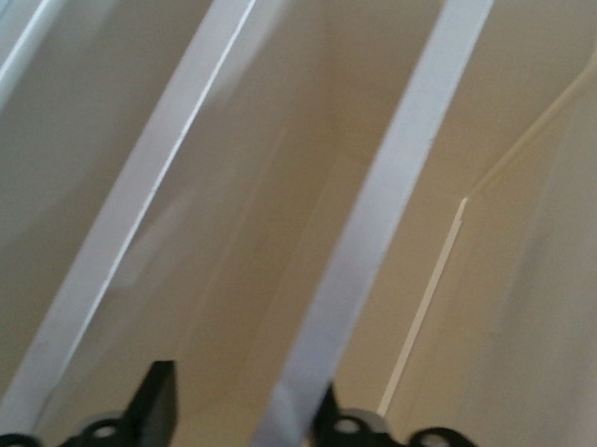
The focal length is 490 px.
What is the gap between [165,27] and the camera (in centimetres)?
22.5

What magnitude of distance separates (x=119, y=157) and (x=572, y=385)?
204 mm

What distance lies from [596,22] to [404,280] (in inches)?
10.82

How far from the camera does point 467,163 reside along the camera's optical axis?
37.6cm

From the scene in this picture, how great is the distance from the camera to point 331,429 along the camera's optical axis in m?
0.117

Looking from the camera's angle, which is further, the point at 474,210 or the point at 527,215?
the point at 474,210

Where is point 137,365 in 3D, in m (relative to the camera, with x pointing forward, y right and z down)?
(0.195, -0.065, 0.057)

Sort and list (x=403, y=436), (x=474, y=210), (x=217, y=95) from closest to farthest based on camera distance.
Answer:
(x=217, y=95) → (x=403, y=436) → (x=474, y=210)

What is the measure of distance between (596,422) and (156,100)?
219 millimetres

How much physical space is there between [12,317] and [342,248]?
16.6 centimetres

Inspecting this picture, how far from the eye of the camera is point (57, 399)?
0.131 m

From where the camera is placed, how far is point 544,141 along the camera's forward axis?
26.9 centimetres

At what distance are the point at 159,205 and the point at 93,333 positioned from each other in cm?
4.1

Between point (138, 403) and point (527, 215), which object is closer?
point (138, 403)

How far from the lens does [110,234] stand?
0.441 ft

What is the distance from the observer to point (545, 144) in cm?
26.3

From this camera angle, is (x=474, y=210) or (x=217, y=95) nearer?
(x=217, y=95)

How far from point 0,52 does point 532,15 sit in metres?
0.206

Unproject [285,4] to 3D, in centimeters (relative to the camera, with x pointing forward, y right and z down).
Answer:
(18.6, -0.5, -8.5)

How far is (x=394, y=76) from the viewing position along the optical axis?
298 mm

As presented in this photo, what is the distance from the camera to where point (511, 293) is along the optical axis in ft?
0.735

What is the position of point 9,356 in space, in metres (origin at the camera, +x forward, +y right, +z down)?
(0.219, -0.133, 0.061)

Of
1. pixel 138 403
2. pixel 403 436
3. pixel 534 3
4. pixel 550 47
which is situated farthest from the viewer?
pixel 403 436
